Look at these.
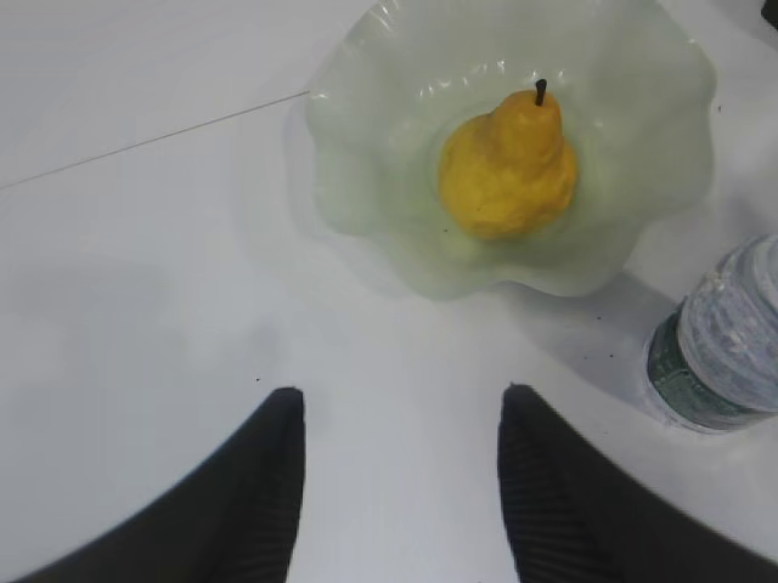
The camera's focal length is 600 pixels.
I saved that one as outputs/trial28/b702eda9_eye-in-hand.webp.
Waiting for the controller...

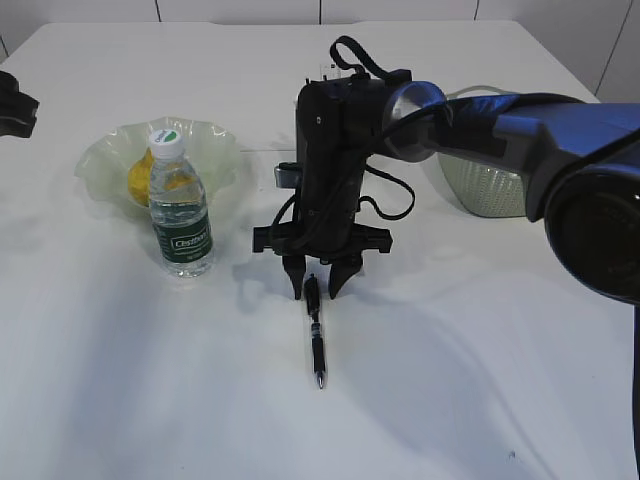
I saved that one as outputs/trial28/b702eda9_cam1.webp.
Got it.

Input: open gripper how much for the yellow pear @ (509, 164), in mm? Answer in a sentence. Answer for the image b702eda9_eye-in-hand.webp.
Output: I'd put it at 71 mm.
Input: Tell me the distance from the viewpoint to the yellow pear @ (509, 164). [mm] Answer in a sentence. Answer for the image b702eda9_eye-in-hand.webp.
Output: Its depth is about 298 mm.
